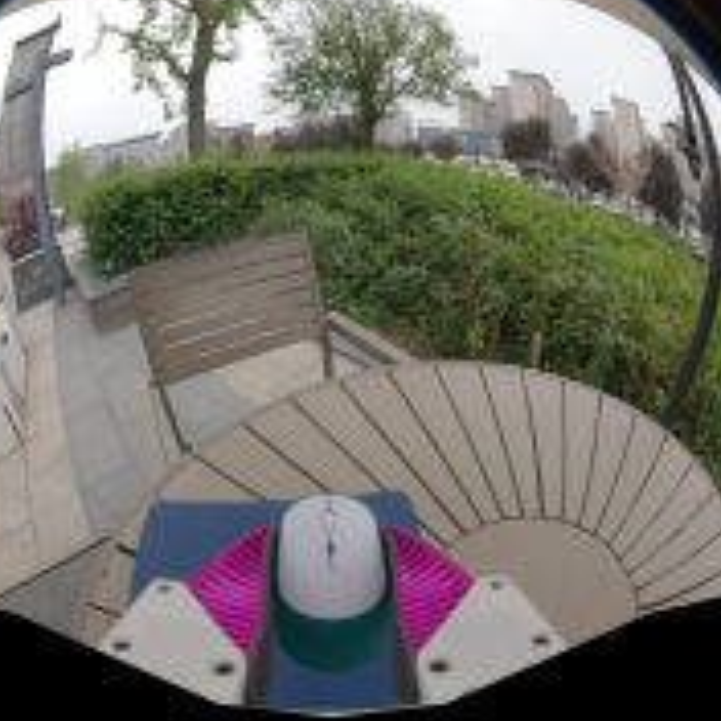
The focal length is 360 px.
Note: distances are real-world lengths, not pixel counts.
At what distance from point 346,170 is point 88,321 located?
286.0 centimetres

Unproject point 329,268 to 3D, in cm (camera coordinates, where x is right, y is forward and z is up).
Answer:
(-19.2, 227.6, 60.2)

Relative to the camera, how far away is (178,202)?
257.1 cm

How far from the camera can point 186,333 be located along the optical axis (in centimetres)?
76.9

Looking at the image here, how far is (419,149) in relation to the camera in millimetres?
5396

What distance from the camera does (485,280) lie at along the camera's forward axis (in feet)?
5.643

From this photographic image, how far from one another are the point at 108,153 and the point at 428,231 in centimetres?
460.2

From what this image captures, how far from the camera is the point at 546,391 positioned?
0.480 metres

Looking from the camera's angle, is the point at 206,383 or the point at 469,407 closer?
the point at 469,407

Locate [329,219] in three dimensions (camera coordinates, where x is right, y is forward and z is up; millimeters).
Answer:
(-187, 2234, 936)

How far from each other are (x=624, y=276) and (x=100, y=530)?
93.48 inches

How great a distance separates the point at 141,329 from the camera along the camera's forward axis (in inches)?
27.96

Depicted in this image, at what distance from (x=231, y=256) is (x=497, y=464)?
747mm

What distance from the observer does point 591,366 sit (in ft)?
4.325

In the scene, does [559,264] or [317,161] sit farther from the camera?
[317,161]

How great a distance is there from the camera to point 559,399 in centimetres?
46.4

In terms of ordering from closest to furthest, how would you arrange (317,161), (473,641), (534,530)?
(473,641) < (534,530) < (317,161)

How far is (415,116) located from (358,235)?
436.6cm

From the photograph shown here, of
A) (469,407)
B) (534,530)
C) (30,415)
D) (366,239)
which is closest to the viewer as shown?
(534,530)

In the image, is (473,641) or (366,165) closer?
(473,641)

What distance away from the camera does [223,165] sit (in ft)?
9.160

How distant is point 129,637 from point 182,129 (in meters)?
5.527

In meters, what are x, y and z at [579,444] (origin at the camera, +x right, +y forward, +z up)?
(0.281, 0.384, -0.099)
